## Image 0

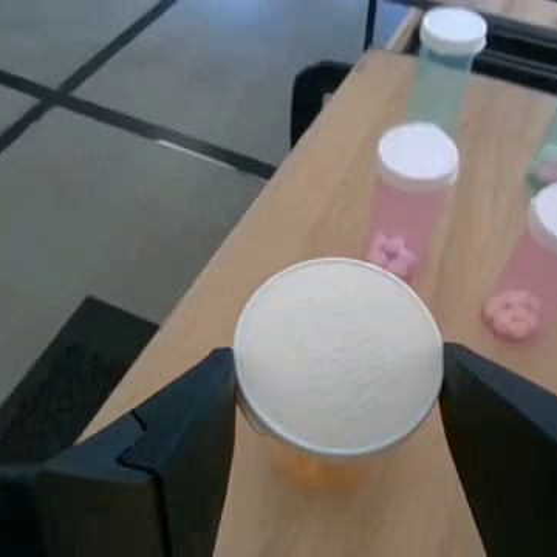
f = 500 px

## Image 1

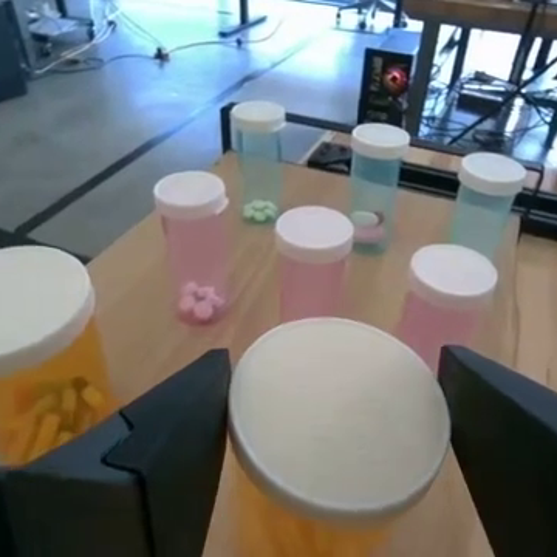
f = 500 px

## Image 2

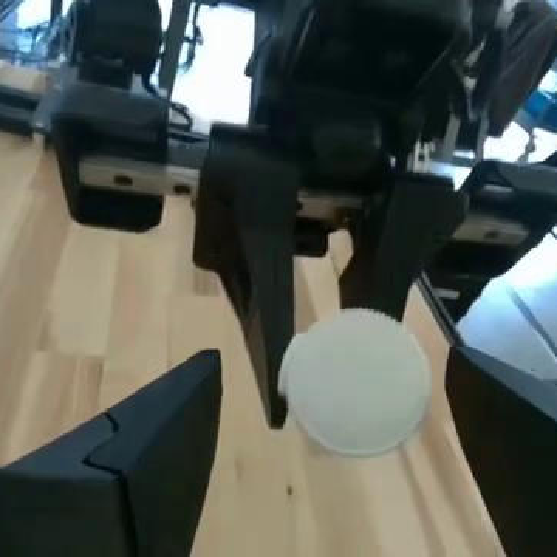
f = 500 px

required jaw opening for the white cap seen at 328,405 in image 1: 4 cm
